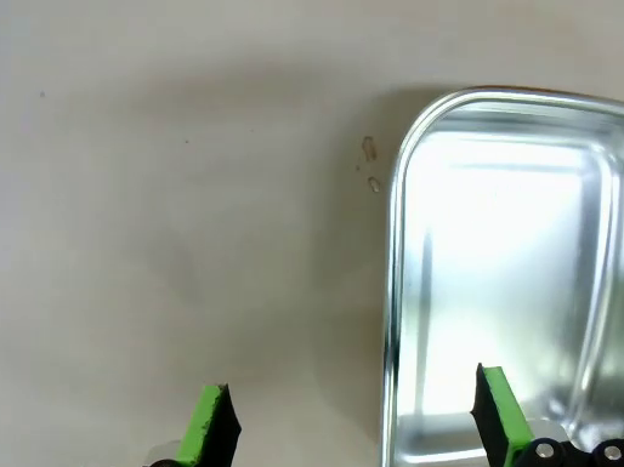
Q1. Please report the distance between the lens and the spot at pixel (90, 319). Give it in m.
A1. 0.182 meters

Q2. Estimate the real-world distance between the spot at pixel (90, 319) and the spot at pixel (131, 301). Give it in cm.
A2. 2.5 centimeters

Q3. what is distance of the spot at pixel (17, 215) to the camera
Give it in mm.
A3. 172 millimeters

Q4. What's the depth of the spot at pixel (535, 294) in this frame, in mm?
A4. 177 millimeters

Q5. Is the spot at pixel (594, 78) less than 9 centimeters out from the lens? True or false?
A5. False

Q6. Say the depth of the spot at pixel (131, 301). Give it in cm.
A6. 18.0 centimeters

